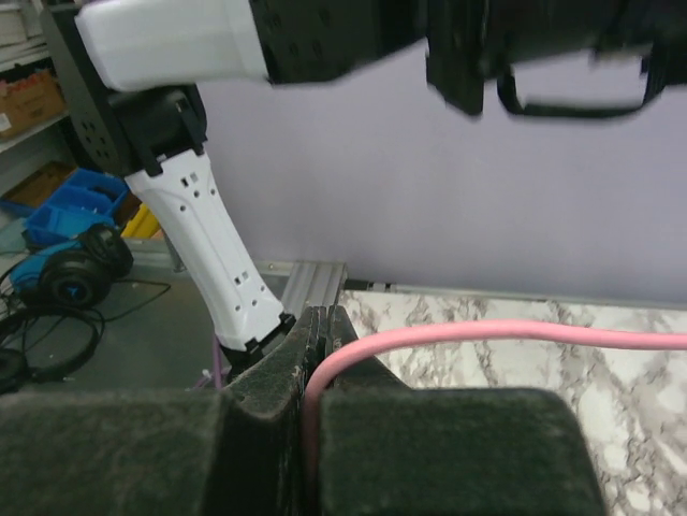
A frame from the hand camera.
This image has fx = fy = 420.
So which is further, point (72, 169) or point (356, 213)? point (72, 169)
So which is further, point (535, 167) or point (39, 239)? point (39, 239)
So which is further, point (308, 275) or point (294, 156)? point (308, 275)
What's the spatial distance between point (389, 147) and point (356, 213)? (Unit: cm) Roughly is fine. 13
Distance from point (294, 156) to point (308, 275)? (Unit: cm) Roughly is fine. 21
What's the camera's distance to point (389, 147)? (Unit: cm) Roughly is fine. 61
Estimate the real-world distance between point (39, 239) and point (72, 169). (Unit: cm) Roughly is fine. 81
